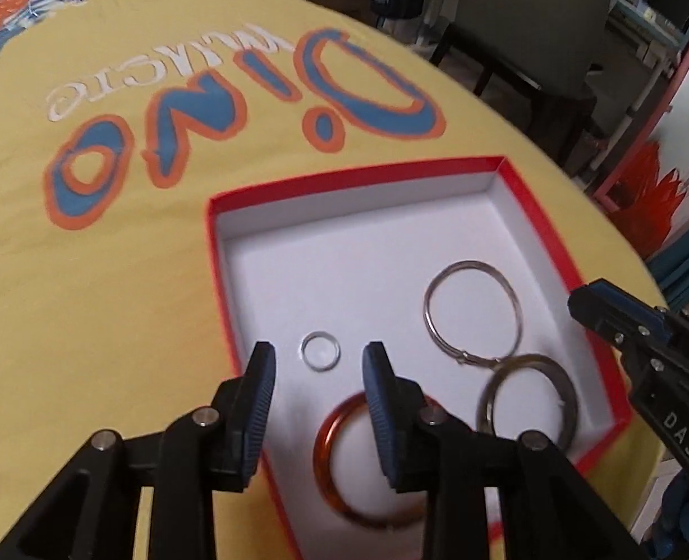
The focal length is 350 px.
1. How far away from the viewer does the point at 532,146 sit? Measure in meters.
Around 0.333 m
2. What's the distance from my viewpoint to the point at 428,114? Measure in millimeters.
Around 291 mm
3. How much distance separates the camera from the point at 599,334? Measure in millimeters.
Around 135 mm
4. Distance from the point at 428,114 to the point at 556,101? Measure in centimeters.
Around 66.0 cm
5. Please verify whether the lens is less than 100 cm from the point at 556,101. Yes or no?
Yes
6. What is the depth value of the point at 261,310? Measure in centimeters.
Around 18.1 cm
